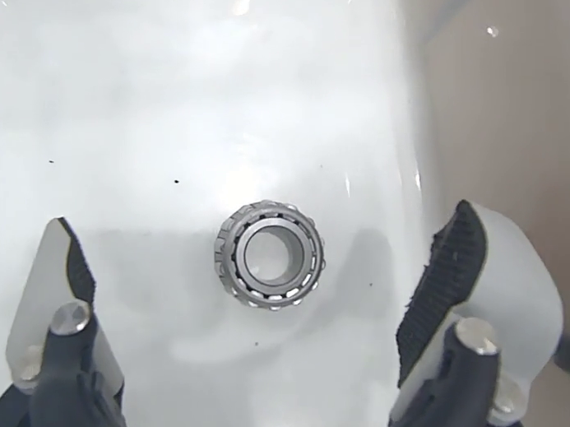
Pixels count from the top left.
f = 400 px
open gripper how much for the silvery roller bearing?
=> 37 millimetres.
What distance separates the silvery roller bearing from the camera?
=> 138 millimetres.
